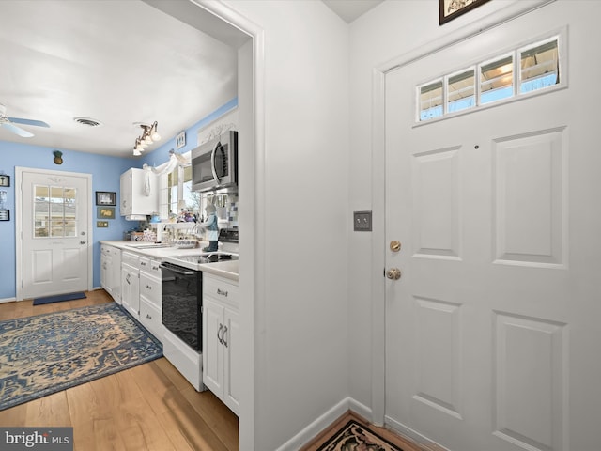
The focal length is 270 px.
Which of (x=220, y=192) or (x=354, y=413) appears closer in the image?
(x=354, y=413)

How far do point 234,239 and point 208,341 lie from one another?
43.5 inches

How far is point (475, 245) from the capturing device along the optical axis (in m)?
1.27

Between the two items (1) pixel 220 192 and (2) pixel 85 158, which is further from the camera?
(2) pixel 85 158

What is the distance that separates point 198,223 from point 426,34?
300 centimetres

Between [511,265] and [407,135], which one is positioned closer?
[511,265]

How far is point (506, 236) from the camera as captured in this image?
1191 millimetres

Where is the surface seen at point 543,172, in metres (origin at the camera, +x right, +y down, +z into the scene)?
(0.98, -0.21, 1.10)

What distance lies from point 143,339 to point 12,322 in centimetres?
197

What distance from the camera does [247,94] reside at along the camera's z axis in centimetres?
130

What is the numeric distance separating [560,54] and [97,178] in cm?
616

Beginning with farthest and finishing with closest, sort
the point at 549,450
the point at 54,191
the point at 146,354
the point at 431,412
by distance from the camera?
the point at 54,191
the point at 146,354
the point at 431,412
the point at 549,450

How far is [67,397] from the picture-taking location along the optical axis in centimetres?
189

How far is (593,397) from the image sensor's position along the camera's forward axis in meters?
1.02

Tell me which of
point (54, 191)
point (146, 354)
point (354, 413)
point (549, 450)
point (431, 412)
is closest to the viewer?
point (549, 450)

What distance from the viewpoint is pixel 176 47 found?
204cm

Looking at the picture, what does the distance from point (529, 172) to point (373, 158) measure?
71 centimetres

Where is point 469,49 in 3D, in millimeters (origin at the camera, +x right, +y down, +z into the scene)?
(789, -824, 1284)

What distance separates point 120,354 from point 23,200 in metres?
3.71

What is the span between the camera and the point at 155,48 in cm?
205

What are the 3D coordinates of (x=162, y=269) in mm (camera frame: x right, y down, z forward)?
(-1142, 363, 2277)

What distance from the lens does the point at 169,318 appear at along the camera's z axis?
2215 millimetres

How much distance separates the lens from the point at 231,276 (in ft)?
4.90
